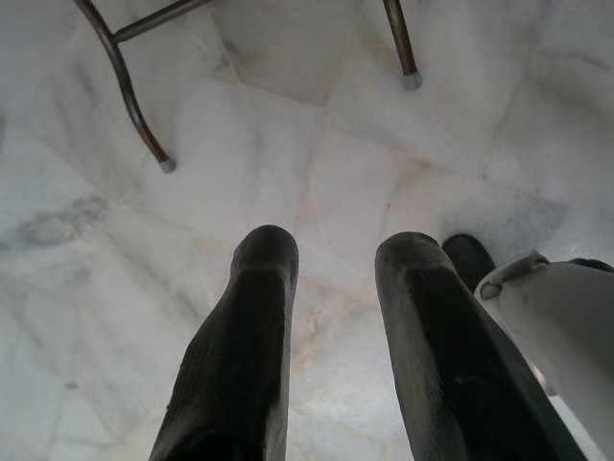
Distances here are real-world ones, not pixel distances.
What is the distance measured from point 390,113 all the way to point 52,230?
733 mm

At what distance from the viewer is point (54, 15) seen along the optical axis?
815 mm

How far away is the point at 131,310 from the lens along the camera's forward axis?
771 millimetres

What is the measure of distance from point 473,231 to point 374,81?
0.934 ft

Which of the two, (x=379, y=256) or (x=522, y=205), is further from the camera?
(x=522, y=205)

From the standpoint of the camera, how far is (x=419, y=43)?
606mm

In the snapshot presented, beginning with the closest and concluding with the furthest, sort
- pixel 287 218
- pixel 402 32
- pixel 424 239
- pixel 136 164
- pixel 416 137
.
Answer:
pixel 424 239 < pixel 402 32 < pixel 416 137 < pixel 287 218 < pixel 136 164

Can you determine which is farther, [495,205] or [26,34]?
[26,34]

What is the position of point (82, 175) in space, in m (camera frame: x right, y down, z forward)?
(-0.463, -0.115, 0.796)

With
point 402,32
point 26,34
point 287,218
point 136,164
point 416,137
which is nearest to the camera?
point 402,32

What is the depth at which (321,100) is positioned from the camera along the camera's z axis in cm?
64.8

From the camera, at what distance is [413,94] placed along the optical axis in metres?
0.608

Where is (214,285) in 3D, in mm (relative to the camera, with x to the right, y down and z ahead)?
(-172, 100, 713)

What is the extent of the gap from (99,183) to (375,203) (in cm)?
55.6

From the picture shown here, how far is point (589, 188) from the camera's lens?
0.549 meters

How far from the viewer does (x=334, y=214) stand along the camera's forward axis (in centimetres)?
64.6

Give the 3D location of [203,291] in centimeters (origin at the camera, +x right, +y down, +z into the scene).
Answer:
(-19.3, 11.2, 72.1)

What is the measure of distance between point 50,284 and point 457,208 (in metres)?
0.835

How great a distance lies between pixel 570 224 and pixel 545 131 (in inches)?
5.52

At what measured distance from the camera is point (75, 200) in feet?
2.633

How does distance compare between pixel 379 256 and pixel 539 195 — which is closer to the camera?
pixel 379 256

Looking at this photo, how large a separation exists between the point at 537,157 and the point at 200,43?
1.979 ft

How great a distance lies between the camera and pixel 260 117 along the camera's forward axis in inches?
26.73
